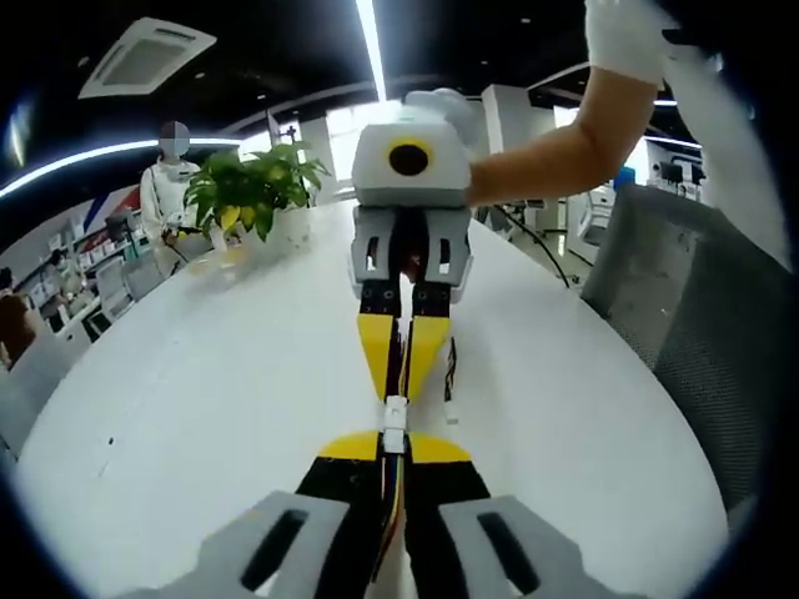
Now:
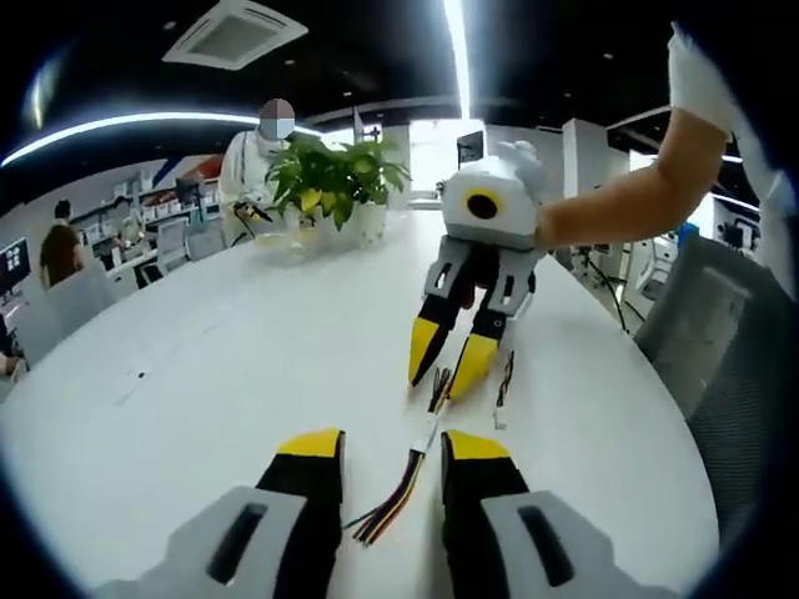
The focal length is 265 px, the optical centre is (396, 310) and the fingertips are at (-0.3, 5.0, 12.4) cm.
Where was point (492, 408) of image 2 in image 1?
[442, 403]
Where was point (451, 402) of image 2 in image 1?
[409, 399]
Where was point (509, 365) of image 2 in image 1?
[452, 352]
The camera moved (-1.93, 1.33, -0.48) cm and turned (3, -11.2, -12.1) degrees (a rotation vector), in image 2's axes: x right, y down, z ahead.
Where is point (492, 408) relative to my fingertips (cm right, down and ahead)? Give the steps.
Match in image 1: (442, 403)
Lens distortion: too large to triangulate
Depth ≈ 18.1 cm
Right of the camera ≈ 7.3 cm
Down from the camera ≈ 7.5 cm
From the fingertips = (right, down, depth) - fingertips = (7.3, 7.5, 18.1) - (-0.3, 5.0, 12.4) = (7.6, 2.5, 5.7) cm
Between the fingers? no
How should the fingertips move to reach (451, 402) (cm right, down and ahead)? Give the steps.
Match in image 1: (409, 399)
Lens distortion: small
With the camera's turn undone = (409, 399) rotated by (-3, 11.2, 12.1) degrees = (441, 423)
Parallax in y = 423 - 402 = 21 px
Pixels from centre = 423 - 310 = 113 px
Depth = (focal length * move down - pixels from centre * move ahead) / parallax = (265 * 1.33 - 113 * (-0.48)) / 21 = (352.45 - (-54.24)) / 21 = 406.69 / 21 = 19.4 cm
Right of the camera ≈ 4.2 cm
Down from the camera ≈ 7.1 cm
From the fingertips = (right, down, depth) - fingertips = (4.2, 7.1, 19.4) - (-0.3, 5.0, 12.4) = (4.5, 2.1, 7.0) cm
Between the fingers? no
